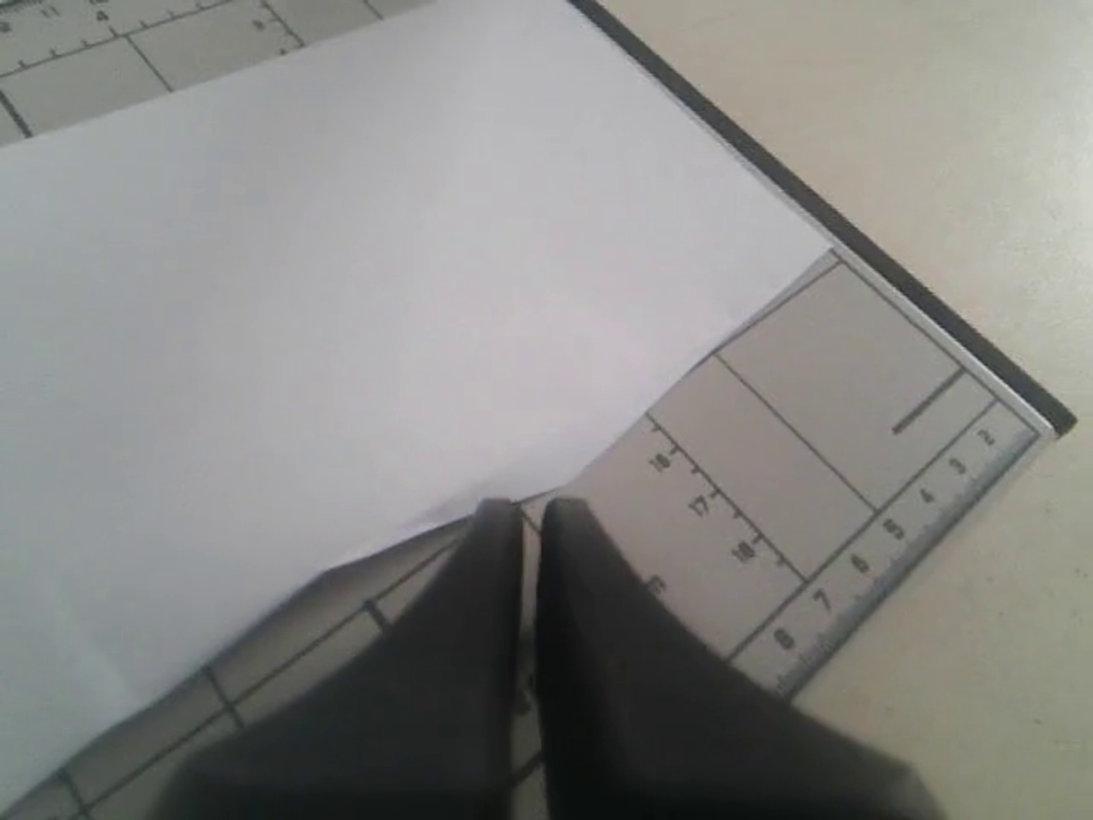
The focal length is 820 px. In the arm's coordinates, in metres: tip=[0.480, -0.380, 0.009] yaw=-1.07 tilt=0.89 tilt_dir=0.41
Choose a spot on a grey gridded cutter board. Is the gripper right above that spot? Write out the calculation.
Grey gridded cutter board: at (779, 491)
Going straight down, the gripper lands at: (526, 576)
Error right in the image ≈ 0.044 m
Error up in the image ≈ 0.018 m
Image right, in the arm's axes = (cos(yaw), sin(yaw)) = (cos(-1.07), sin(-1.07)) = (0.480, -0.877)
Image up, in the arm's axes = (-sin(yaw), cos(yaw)) = (0.877, 0.480)
Move = error right × image right + error up × image up = 0.044 × (0.480, -0.877) + 0.018 × (0.877, 0.480) = (0.037, -0.030) m
Goal = tip + move = (0.480, -0.380) + (0.037, -0.030) = (0.517, -0.410) m
Length of the move = √(0.037² + (-0.030)²) = 0.048 m
Lined up (within 0.02 m)? 0.048 ≥ 0.02, so no
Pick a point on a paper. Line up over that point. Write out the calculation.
Paper: at (350, 289)
Going straight down, the gripper lands at: (526, 576)
Error right in the image ≈ -0.033 m
Error up in the image ≈ 0.051 m
Image right, in the arm's axes = (cos(yaw), sin(yaw)) = (cos(-1.07), sin(-1.07)) = (0.480, -0.877)
Image up, in the arm's axes = (-sin(yaw), cos(yaw)) = (0.877, 0.480)
Move = error right × image right + error up × image up = -0.033 × (0.480, -0.877) + 0.051 × (0.877, 0.480) = (0.029, 0.053) m
Goal = tip + move = (0.480, -0.380) + (0.029, 0.053) = (0.509, -0.327) m
Length of the move = √(0.029² + 0.053²) = 0.060 m
Lined up before moving (within 0.02 m)? 0.060 ≥ 0.02, so no
